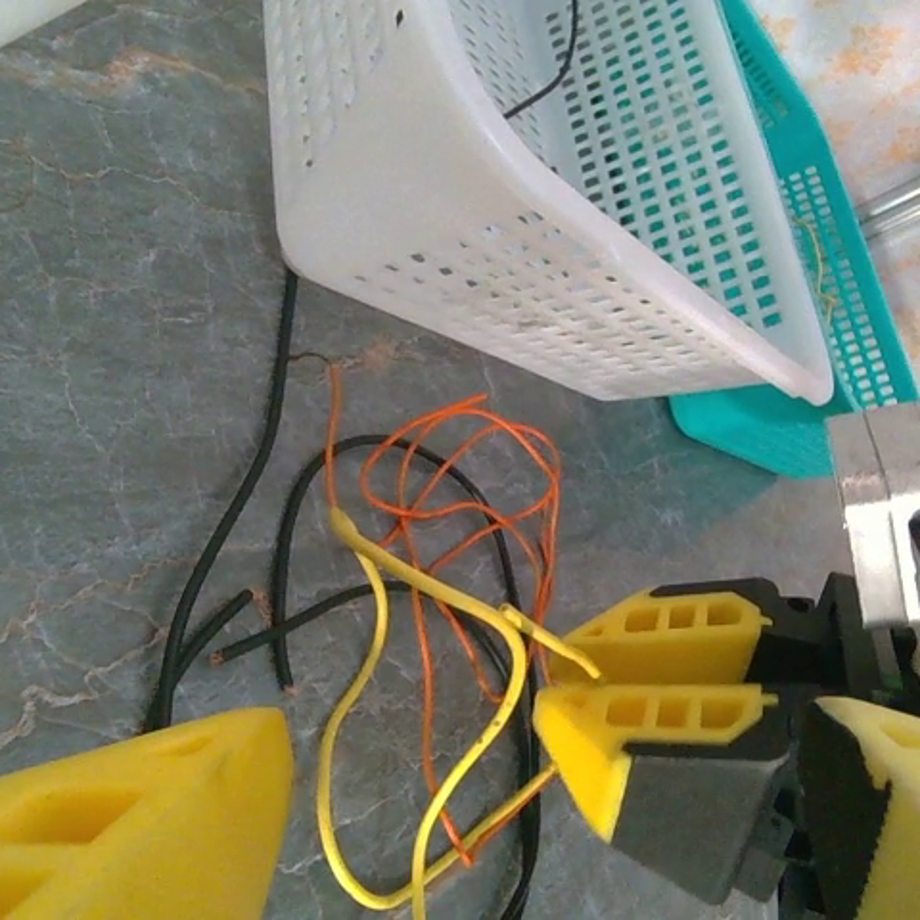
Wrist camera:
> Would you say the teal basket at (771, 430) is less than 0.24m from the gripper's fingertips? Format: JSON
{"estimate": false}
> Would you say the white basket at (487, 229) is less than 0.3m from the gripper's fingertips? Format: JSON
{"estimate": true}
